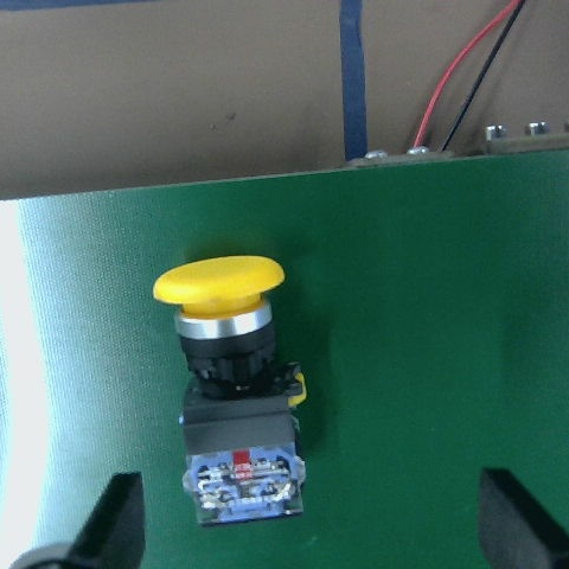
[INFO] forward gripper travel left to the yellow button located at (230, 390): 9 mm
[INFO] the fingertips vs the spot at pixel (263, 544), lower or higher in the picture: higher
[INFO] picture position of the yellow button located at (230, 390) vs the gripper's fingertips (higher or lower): higher
